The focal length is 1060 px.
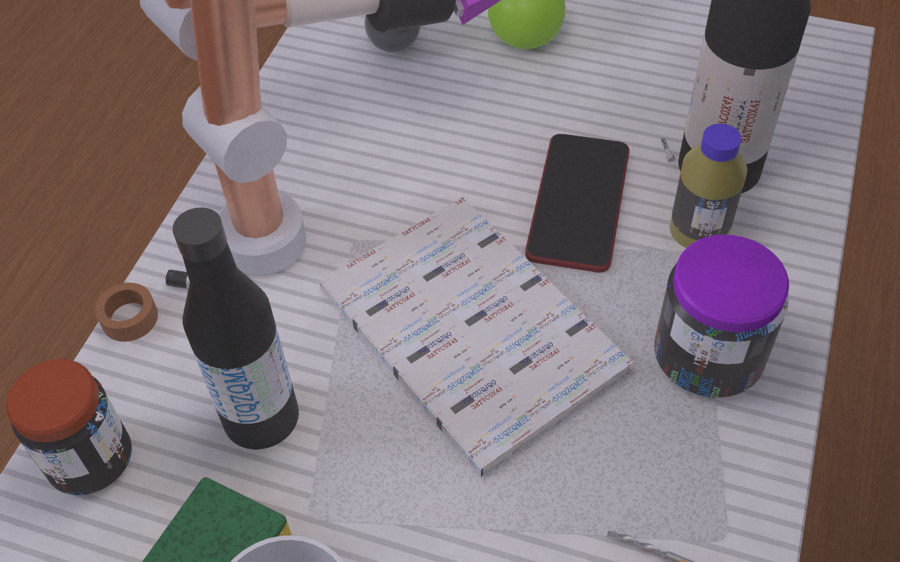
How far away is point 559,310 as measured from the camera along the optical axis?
0.87 metres

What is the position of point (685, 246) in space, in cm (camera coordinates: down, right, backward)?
(-3.0, 20.4, -92.4)

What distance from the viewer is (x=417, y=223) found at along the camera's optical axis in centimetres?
93.2

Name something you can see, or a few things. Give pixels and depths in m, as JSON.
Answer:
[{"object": "bottle", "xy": [709, 186], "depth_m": 0.859}, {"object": "bolt", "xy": [669, 154], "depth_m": 0.982}]

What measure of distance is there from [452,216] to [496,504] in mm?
271

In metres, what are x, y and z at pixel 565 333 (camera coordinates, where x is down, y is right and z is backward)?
(0.042, 0.093, -0.858)

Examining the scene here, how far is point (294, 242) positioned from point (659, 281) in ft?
1.02

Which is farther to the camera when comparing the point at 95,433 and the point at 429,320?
the point at 429,320

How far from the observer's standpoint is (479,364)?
84.1cm

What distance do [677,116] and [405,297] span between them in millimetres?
338

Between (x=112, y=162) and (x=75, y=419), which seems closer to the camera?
(x=75, y=419)

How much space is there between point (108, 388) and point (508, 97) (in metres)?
0.47

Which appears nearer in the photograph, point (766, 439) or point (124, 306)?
point (766, 439)

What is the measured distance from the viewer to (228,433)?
81.3 cm

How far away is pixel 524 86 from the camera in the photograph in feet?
3.46

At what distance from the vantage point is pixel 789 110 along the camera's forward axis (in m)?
1.02

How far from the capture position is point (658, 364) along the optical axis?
0.85 meters

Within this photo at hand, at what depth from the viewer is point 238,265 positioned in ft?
2.99
